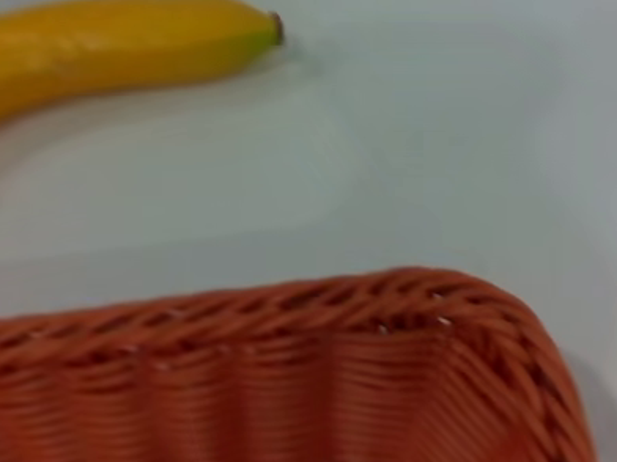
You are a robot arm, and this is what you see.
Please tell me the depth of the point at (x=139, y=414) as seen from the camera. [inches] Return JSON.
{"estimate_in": 10.7}

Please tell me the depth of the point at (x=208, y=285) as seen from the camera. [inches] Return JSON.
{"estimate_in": 13.9}

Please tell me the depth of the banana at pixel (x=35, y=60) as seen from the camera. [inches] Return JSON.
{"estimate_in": 14.3}

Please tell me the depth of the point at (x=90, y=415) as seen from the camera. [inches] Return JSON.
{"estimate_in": 10.7}

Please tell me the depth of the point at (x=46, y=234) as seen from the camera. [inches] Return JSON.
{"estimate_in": 14.5}

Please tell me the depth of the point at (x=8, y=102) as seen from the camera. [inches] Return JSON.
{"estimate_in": 14.7}

